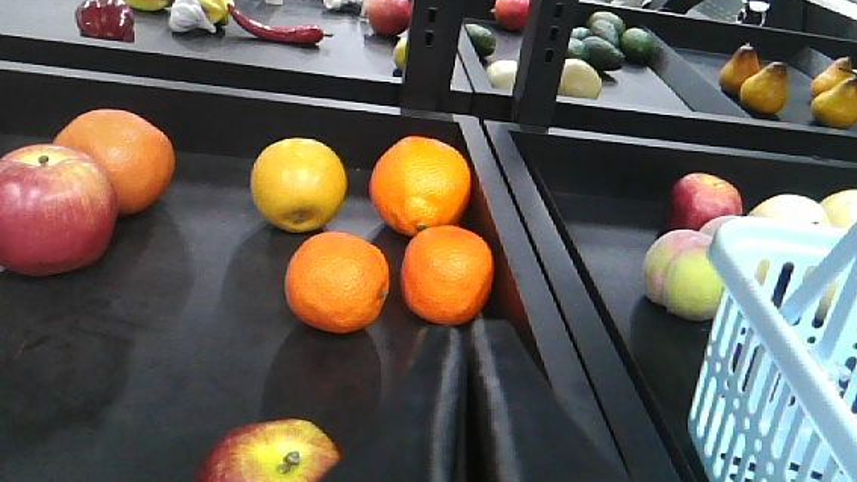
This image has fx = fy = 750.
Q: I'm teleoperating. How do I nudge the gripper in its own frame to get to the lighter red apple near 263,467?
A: left: 3.5 inches, down: 6.6 inches, forward: 6.6 inches
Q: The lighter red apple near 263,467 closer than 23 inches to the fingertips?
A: yep
